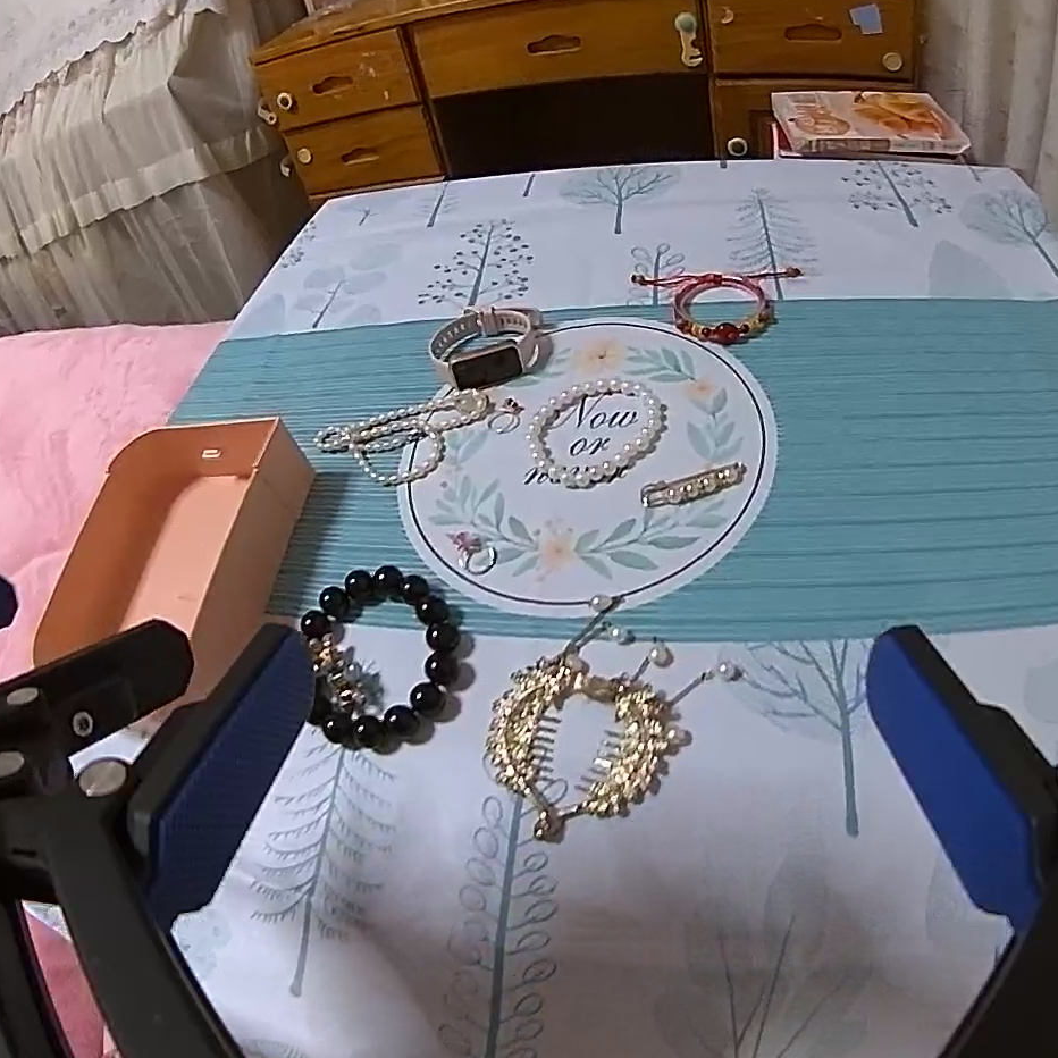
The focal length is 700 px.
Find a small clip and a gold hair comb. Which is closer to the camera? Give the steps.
Small clip: at (694, 488), depth ≈ 33.6 cm
Gold hair comb: at (584, 724), depth ≈ 26.7 cm
Comparison: 26.7 < 33.6
Closer to the camera: gold hair comb
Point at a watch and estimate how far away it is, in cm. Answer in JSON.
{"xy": [487, 350], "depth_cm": 40.3}
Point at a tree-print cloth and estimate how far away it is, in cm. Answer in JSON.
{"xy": [987, 355], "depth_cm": 36.3}
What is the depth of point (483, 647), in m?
0.299
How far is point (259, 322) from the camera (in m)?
0.513
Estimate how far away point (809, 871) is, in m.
0.210
